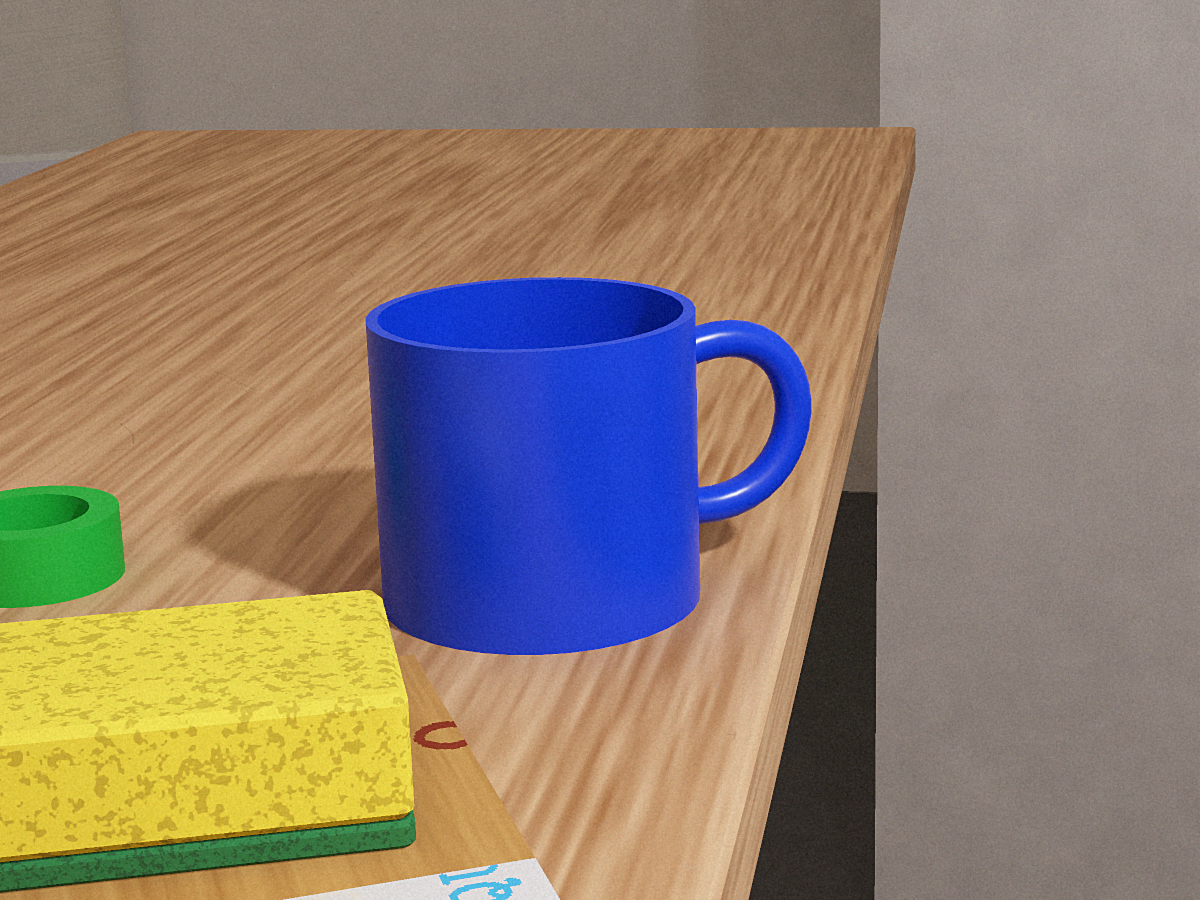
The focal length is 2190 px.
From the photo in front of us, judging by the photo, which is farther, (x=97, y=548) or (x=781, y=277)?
(x=781, y=277)

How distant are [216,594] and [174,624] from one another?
11.8 cm

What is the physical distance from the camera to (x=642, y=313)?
0.584 m

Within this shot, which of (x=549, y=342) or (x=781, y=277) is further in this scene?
(x=781, y=277)

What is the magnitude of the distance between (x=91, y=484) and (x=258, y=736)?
0.282 metres

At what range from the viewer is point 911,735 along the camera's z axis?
7.155ft

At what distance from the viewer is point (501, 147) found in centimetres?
133.0

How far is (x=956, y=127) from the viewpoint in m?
2.002

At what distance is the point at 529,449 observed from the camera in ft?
1.720

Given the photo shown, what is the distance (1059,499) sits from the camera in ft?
6.841

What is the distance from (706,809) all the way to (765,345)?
162 millimetres

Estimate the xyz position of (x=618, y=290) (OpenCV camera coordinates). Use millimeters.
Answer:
(5, -43, 588)

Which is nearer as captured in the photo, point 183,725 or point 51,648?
point 183,725

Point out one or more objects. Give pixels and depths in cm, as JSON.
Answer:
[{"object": "mug", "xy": [555, 458], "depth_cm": 52.5}]

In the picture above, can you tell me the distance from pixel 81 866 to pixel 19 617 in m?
0.162

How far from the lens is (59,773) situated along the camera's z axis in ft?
1.380

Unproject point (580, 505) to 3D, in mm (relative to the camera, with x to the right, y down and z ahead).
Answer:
(-5, 13, 530)

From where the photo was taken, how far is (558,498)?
0.528 m
